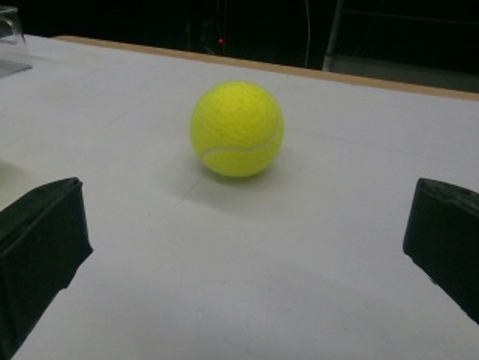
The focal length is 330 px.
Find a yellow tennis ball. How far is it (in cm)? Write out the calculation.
Location: (237, 123)
Edges: (237, 81), (237, 176)
Size in pixels = 176 - 81 = 95 px
Real size ≈ 6.2 cm
Distance from the camera = focal length × real size / size in pixels = 330 × 6.2 / 95 = 21.5 cm
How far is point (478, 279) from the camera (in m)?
0.072
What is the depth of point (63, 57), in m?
0.473
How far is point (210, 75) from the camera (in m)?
0.417
